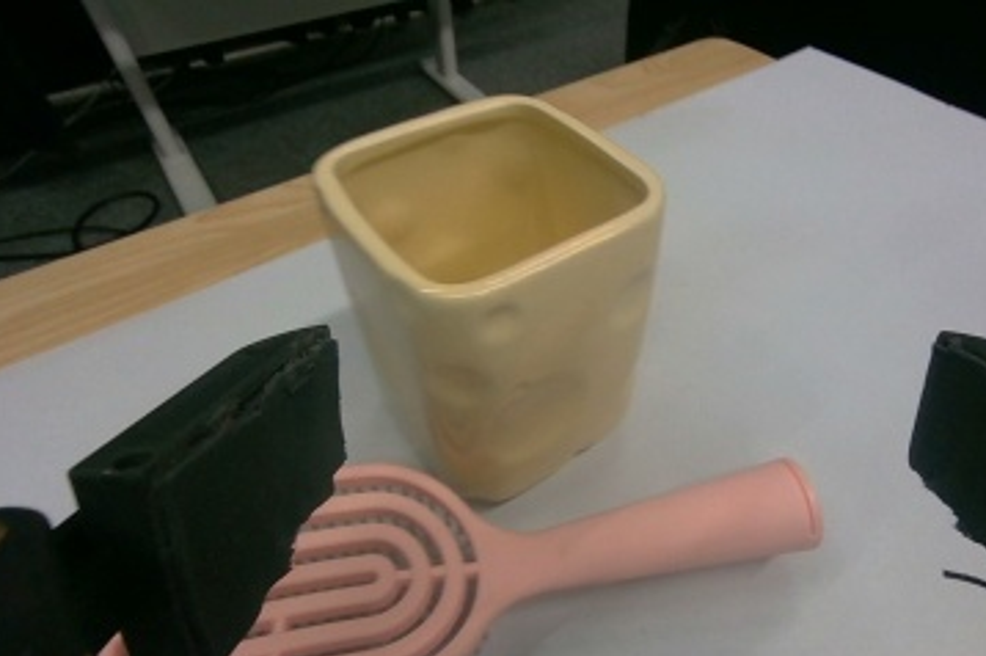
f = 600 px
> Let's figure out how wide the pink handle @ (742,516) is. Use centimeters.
around 2.1 centimeters
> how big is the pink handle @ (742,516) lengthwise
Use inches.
around 3.9 inches
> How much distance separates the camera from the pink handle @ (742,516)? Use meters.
around 0.185 meters
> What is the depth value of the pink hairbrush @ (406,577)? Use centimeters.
around 17.5 centimeters
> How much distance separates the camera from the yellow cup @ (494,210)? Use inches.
around 8.8 inches
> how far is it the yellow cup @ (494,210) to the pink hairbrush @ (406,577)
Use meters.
around 0.128 meters
